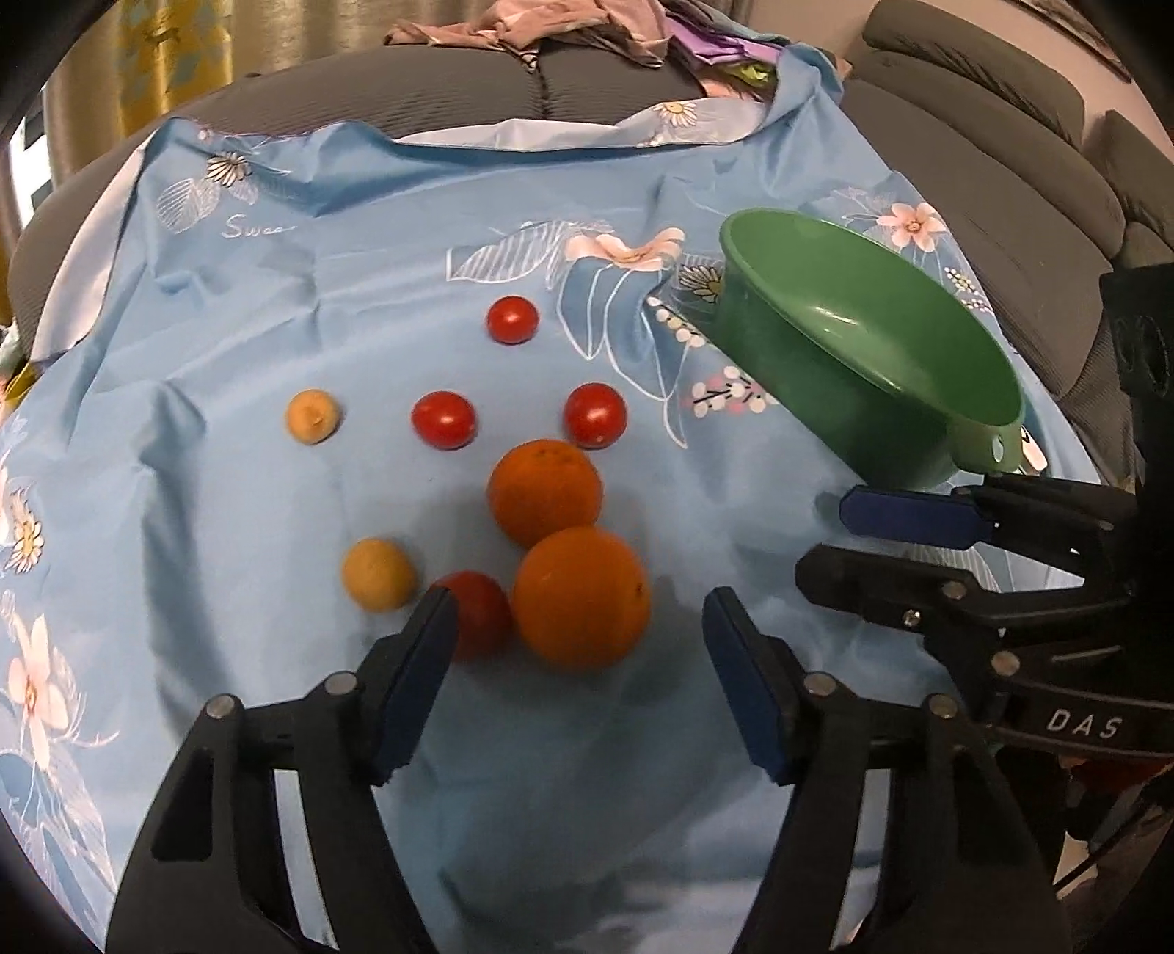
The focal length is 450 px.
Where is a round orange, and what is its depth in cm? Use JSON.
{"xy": [580, 597], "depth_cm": 12.3}
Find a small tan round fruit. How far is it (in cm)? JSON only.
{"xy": [376, 571], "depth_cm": 13.9}
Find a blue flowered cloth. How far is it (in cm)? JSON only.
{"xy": [613, 770], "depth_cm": 12.0}
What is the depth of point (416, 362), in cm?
22.6
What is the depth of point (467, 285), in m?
0.25
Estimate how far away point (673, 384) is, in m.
0.22
